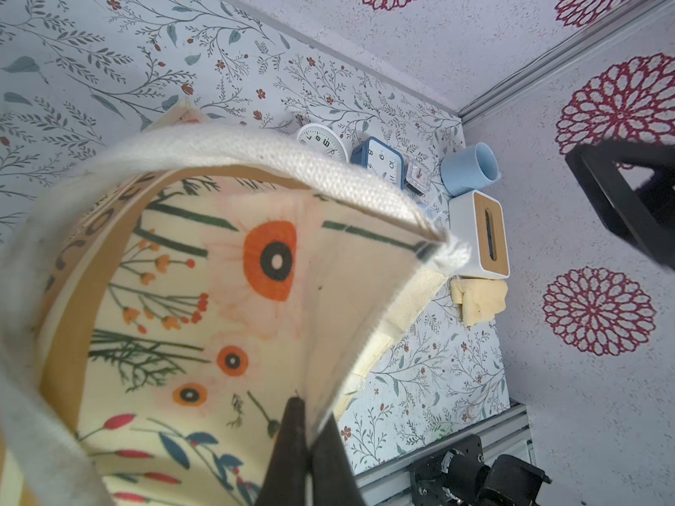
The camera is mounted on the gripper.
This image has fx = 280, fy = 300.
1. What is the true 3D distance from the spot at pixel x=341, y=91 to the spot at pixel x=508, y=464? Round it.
65 cm
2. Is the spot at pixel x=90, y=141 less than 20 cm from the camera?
No
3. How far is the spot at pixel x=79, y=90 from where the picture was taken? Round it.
30 cm
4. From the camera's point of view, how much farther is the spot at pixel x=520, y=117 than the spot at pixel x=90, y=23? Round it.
47 cm
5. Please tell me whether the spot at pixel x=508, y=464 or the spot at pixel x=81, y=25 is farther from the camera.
The spot at pixel x=508, y=464
